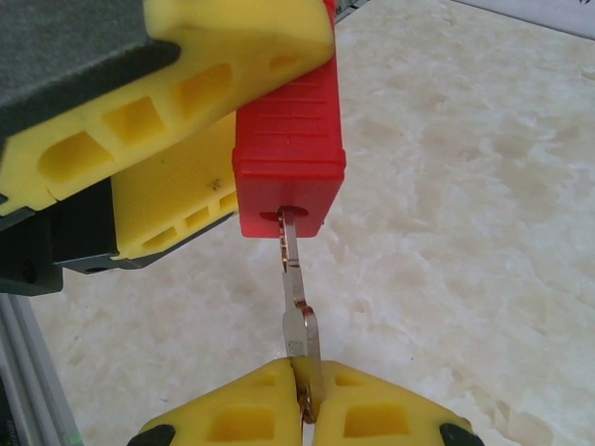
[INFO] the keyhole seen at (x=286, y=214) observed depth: 0.09 m
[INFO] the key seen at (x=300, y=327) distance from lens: 0.08 m
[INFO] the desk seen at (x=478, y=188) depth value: 0.40 m
